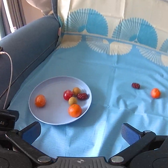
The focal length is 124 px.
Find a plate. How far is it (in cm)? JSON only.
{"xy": [52, 115], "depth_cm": 35.8}
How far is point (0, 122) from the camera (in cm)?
13.0
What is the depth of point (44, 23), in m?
0.589
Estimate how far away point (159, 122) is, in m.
0.328
